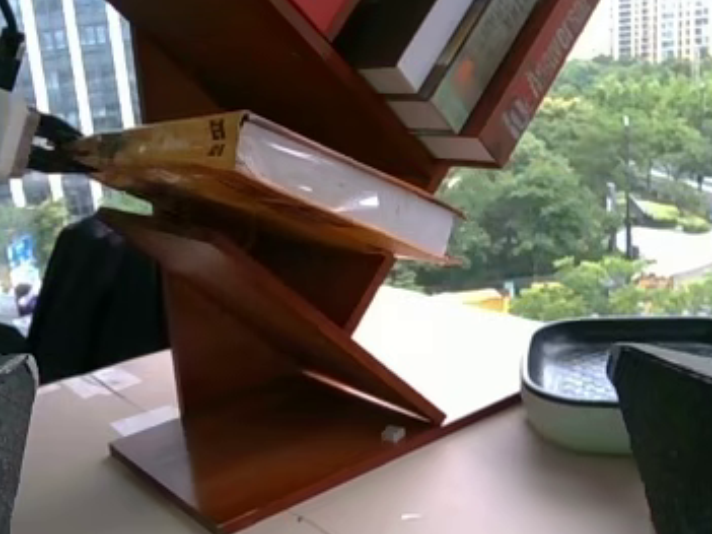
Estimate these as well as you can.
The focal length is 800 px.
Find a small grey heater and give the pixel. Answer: not in view
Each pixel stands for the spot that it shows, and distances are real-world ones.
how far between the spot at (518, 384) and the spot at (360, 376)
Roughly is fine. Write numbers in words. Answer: one hundred twenty-five millimetres
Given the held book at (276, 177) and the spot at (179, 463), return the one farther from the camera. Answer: the spot at (179, 463)
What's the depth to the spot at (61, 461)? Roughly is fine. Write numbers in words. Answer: five hundred twenty-eight millimetres
